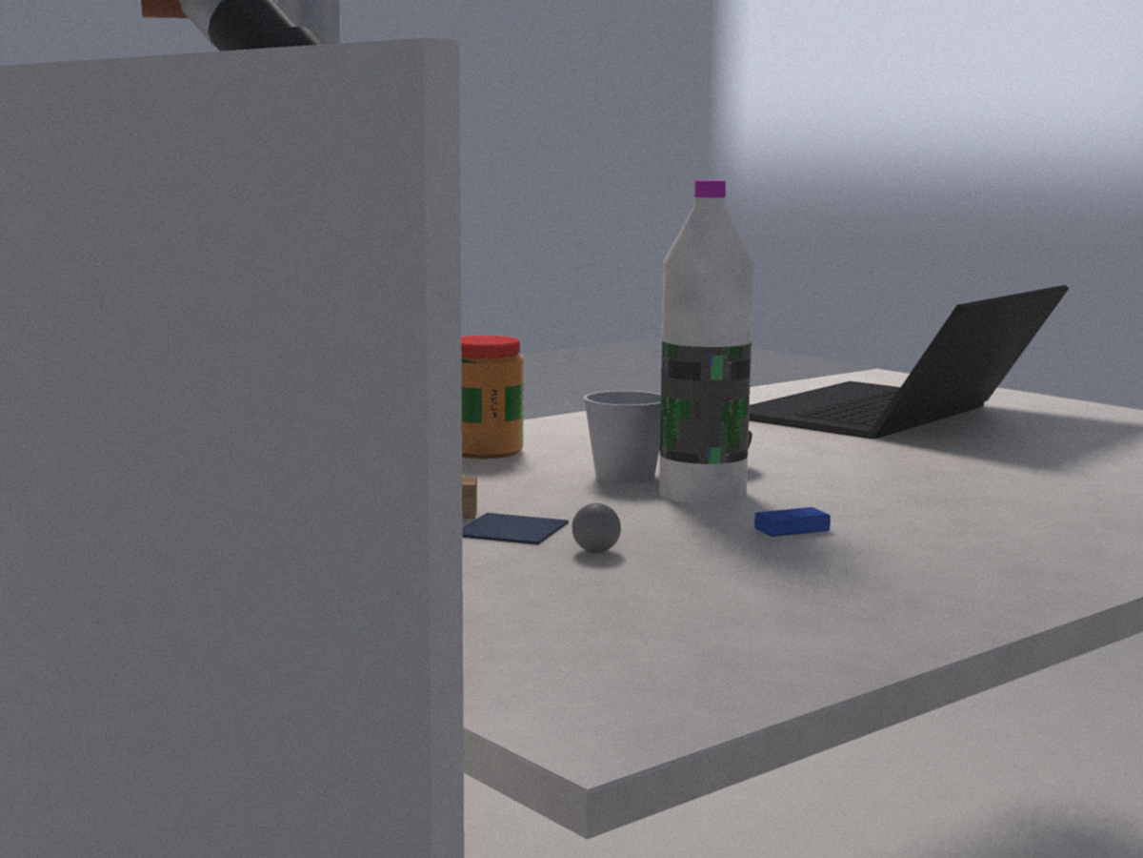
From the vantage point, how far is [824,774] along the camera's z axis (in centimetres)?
256.3

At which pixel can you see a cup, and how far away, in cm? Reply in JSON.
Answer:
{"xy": [624, 435], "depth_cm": 158.8}

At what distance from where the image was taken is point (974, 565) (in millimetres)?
1314

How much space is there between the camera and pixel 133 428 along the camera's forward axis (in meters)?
1.003

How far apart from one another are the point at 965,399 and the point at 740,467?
579mm

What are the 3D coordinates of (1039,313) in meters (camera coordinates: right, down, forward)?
(0.590, -0.146, 1.959)

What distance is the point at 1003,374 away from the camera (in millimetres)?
2034

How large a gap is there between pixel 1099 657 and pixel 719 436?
1.931 meters

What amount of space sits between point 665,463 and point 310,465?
2.436 ft

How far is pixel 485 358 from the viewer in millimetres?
1696

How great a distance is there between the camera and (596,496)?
1550 millimetres

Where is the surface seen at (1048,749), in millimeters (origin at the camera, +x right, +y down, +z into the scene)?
(820, 551, 2673)

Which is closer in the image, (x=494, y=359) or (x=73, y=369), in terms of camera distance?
(x=73, y=369)

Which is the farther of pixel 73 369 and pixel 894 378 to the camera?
pixel 894 378

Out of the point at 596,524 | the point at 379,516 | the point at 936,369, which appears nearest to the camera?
the point at 379,516

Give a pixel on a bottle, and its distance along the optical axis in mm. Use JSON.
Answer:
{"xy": [706, 356], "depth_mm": 1493}

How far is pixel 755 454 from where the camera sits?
175.5cm

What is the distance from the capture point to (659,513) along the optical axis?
4.868 ft

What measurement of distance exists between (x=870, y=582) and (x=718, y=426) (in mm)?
294
